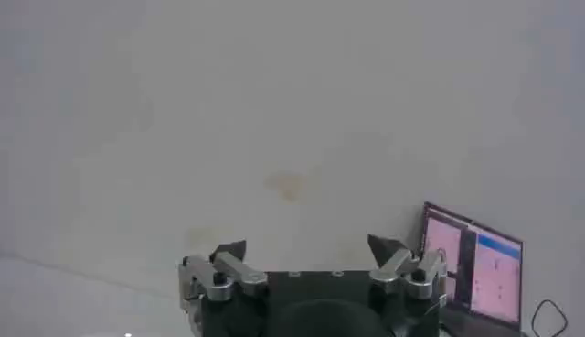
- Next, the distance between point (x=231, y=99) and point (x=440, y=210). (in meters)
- about 0.591 m
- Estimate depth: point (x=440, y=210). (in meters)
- about 0.774 m
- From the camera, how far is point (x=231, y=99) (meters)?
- about 0.659 m
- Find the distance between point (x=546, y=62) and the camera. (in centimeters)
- about 83.4 cm
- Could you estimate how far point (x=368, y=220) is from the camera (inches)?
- about 29.5 in
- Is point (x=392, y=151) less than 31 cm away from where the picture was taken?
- no
